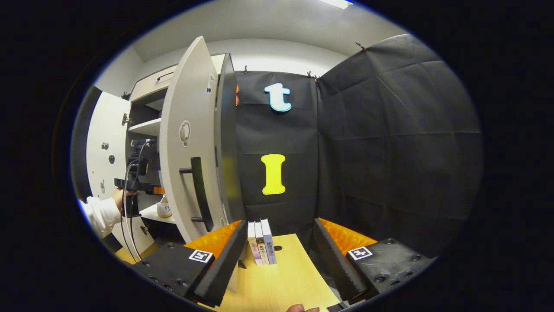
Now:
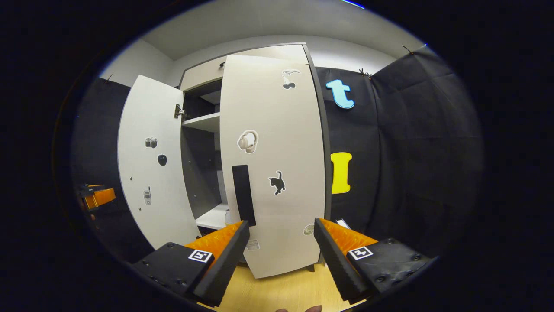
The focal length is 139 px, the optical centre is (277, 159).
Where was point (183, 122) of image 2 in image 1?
[129, 128]
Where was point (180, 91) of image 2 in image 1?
[128, 101]
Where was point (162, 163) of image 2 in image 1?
[112, 161]
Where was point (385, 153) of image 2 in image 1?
[323, 154]
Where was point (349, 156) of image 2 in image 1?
[283, 157]
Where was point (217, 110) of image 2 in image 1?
[159, 115]
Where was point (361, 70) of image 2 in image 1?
[308, 73]
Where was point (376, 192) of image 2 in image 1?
[316, 193]
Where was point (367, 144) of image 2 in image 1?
[303, 146]
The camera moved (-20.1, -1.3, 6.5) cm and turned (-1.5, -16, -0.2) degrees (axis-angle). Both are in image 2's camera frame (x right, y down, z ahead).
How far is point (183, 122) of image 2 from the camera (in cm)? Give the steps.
In image 1: (129, 128)
Lens distortion: too large to triangulate
Depth ≈ 43.0 cm
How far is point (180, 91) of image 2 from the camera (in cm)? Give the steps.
In image 1: (128, 101)
Lens distortion: too large to triangulate
Depth ≈ 37.3 cm
